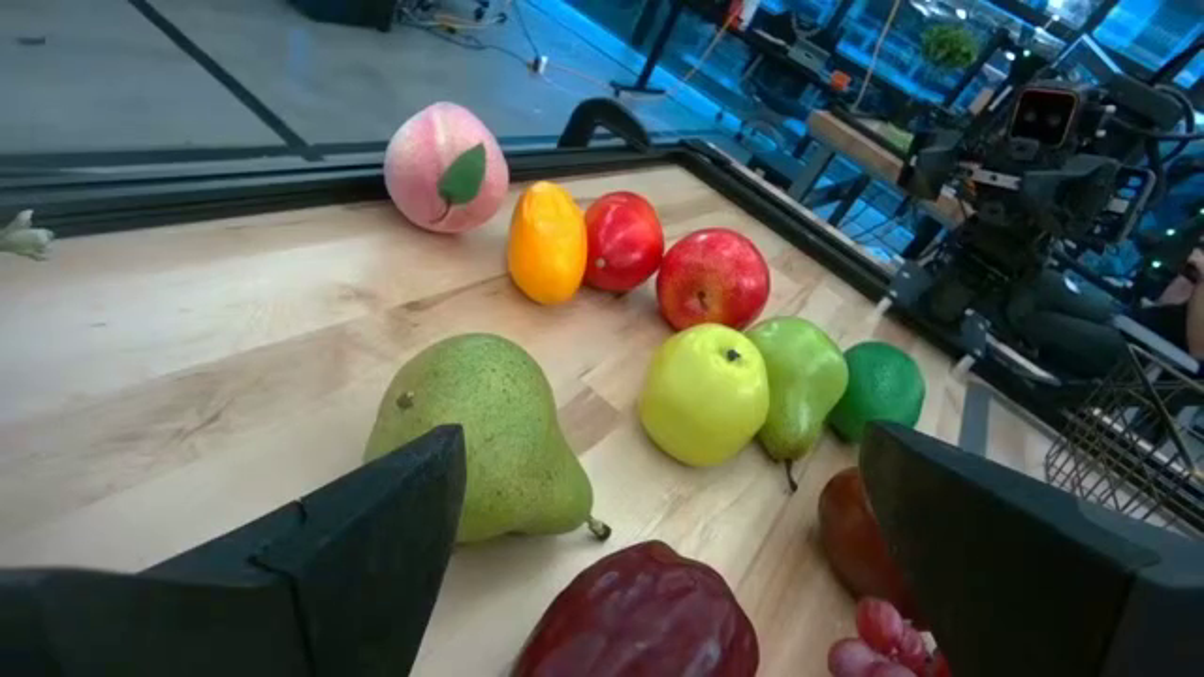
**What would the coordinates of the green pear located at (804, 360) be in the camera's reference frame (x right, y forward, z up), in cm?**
(12.1, 37.6, -0.9)

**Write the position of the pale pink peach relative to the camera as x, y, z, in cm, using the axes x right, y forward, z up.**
(-10.1, 37.6, 13.2)

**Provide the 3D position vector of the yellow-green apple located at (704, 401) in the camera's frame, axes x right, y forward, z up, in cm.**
(5.0, 31.5, -2.9)

